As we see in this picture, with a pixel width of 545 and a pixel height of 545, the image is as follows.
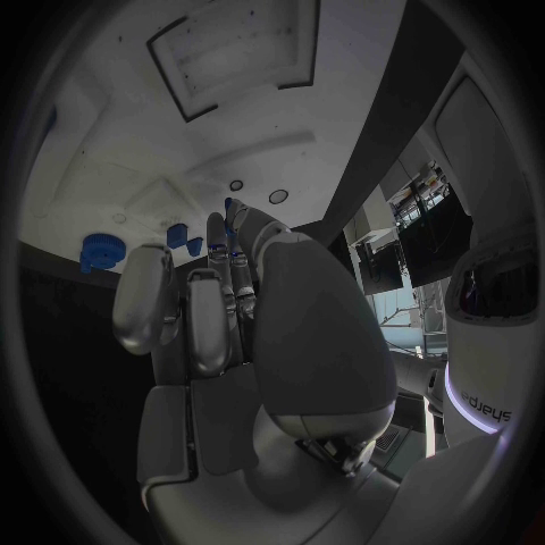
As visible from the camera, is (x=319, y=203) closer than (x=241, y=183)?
No

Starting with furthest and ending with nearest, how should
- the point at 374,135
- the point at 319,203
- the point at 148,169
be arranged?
the point at 319,203 → the point at 374,135 → the point at 148,169

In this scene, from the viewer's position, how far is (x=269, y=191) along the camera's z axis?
0.149 m

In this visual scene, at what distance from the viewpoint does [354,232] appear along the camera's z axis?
54.97 inches

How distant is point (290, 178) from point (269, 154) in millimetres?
38

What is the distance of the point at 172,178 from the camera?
0.336 ft

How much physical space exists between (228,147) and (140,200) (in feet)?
0.290

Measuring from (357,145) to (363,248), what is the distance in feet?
5.683

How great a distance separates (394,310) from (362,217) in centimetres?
233.7

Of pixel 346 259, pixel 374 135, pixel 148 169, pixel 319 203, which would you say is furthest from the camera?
pixel 346 259

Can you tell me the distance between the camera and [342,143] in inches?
4.49

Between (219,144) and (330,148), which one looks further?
(330,148)

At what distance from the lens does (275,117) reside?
8.5cm

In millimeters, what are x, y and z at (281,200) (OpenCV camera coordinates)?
(14, -67, 170)

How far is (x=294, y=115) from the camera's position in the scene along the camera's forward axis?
0.085 metres

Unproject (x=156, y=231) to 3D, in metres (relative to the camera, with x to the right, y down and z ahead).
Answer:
(-0.128, -0.037, 0.143)

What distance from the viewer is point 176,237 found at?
147 mm

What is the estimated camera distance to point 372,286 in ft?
4.779

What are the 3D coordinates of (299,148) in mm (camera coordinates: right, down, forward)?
(24, -80, 107)

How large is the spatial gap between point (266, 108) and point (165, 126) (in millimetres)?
65

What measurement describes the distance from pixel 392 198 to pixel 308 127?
1072 millimetres

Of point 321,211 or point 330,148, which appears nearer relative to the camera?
point 330,148

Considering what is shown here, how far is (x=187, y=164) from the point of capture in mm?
97
